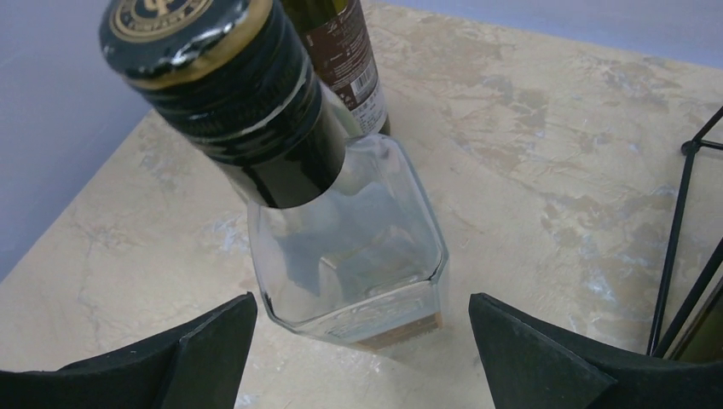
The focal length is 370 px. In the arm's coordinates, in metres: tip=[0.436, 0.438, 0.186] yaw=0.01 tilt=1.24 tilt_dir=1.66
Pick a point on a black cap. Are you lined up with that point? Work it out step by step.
Black cap: at (209, 55)
Where the gripper would land, going straight down: (362, 300)
Error right in the picture ≈ 0.004 m
Error up in the picture ≈ 0.006 m
Picture right, in the arm's axes = (cos(yaw), sin(yaw)) = (cos(0.01), sin(0.01)) = (1.000, 0.010)
Picture up, in the arm's axes = (-sin(yaw), cos(yaw)) = (-0.010, 1.000)
Move = error right × picture right + error up × picture up = 0.004 × (1.000, 0.010) + 0.006 × (-0.010, 1.000) = (0.004, 0.006) m
Target = tip + move = (0.436, 0.438) + (0.004, 0.006) = (0.440, 0.444) m
Distance to move = √(0.004² + 0.006²) = 0.007 m
Lined up (within 0.02 m)? 0.007 < 0.02, so yes
